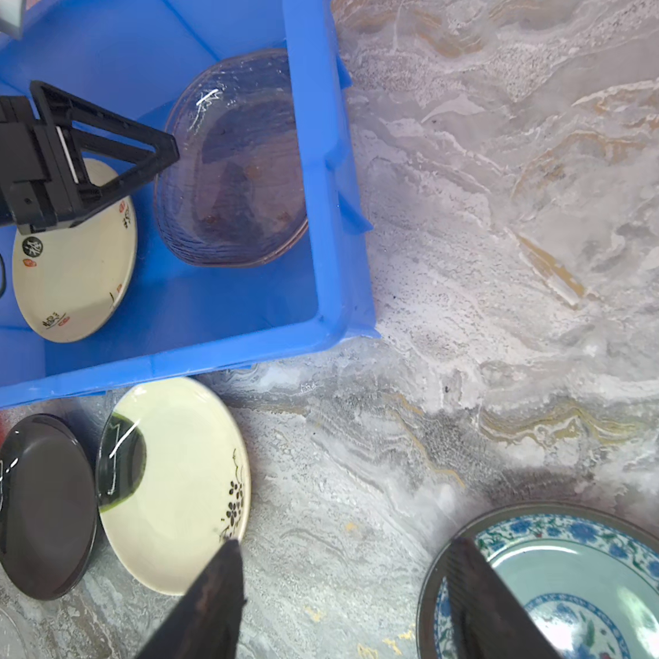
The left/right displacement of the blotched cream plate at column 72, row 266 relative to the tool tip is 25.1 cm to the left.
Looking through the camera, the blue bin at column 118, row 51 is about 28.4 cm away.
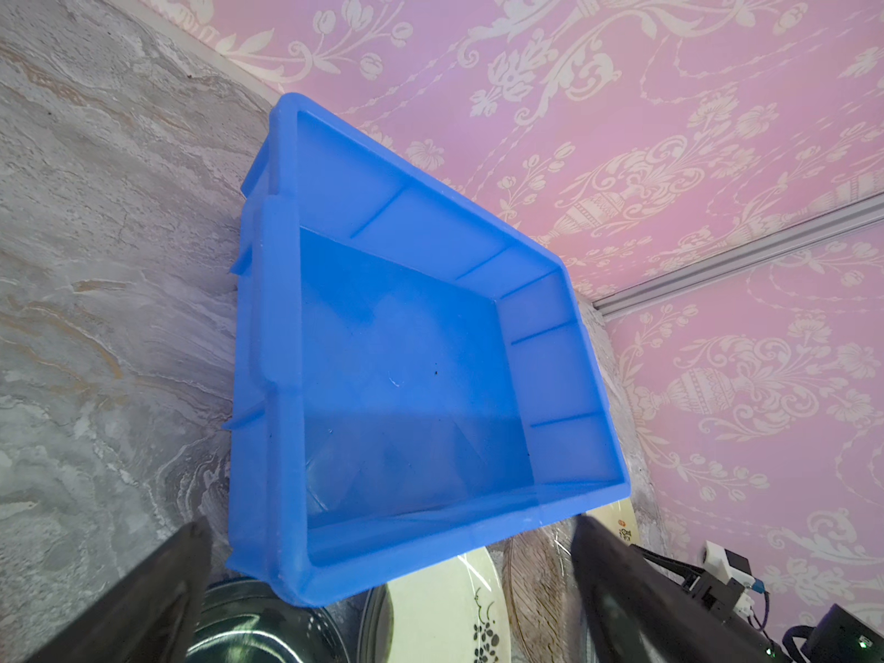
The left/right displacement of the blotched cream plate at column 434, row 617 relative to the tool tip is 3.2 cm to the right.
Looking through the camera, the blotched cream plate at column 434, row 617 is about 27.7 cm away.
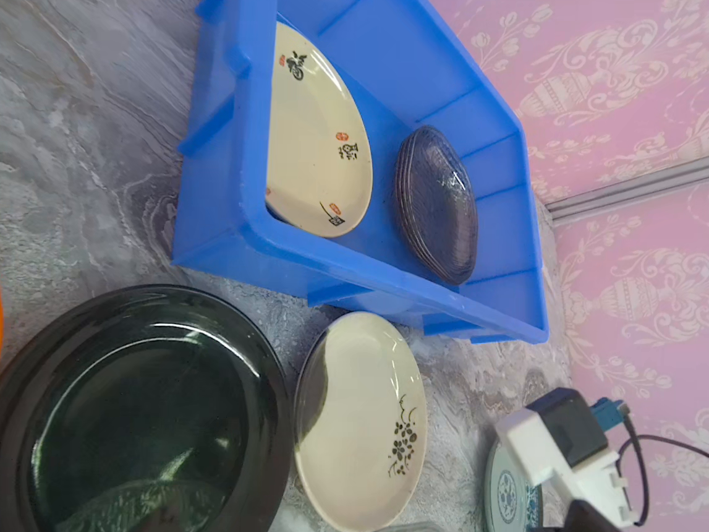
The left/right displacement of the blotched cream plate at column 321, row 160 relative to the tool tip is 4.1 cm to the left.
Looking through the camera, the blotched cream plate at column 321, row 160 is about 33.9 cm away.
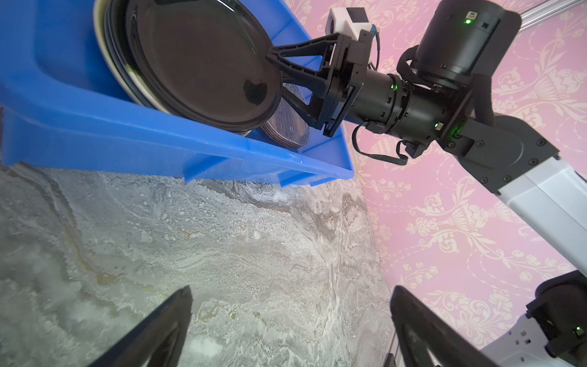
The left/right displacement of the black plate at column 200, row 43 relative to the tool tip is 8.8 cm to the left.
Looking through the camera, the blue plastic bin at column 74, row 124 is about 7.5 cm away.
